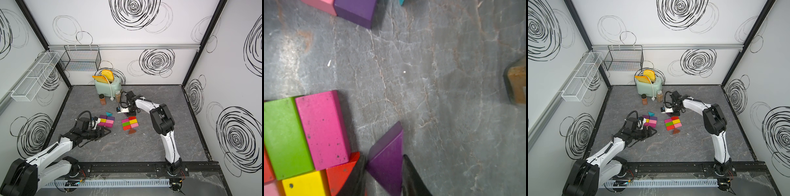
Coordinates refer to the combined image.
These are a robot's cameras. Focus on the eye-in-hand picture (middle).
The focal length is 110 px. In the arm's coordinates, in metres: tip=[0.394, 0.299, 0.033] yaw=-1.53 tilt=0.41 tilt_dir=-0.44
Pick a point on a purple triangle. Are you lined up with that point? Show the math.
Purple triangle: pixel (387, 163)
Spot straight below the gripper: (383, 160)
Offset right in the image ≈ 0.000 m
Offset up in the image ≈ 0.005 m, after correcting for the viewing angle (in raw pixels, the point is below the landing spot)
Image right, in the arm's axes = (cos(yaw), sin(yaw)) = (cos(-1.53), sin(-1.53)) = (0.041, -0.999)
Image up, in the arm's axes = (-sin(yaw), cos(yaw)) = (0.999, 0.041)
Move = offset right · image right + offset up · image up = 0.000 · (0.041, -0.999) + 0.005 · (0.999, 0.041) = (0.005, 0.000) m
Goal = tip + move = (0.394, 0.299) + (0.005, 0.000) = (0.399, 0.299) m
Length of the move = √(0.005² + 0.000²) = 0.005 m
Lined up (within 0.02 m)? 0.005 < 0.02, so yes
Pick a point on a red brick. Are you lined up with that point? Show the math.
Red brick: pixel (341, 171)
Spot straight below the gripper: (383, 160)
Offset right in the image ≈ -0.038 m
Offset up in the image ≈ -0.012 m
Image right, in the arm's axes = (cos(yaw), sin(yaw)) = (cos(-1.53), sin(-1.53)) = (0.041, -0.999)
Image up, in the arm's axes = (-sin(yaw), cos(yaw)) = (0.999, 0.041)
Move = offset right · image right + offset up · image up = -0.038 · (0.041, -0.999) + (-0.012) · (0.999, 0.041) = (-0.014, 0.037) m
Goal = tip + move = (0.394, 0.299) + (-0.014, 0.037) = (0.380, 0.336) m
Length of the move = √((-0.014)² + 0.037²) = 0.040 m
Lined up (within 0.02 m)? 0.040 ≥ 0.02, so no
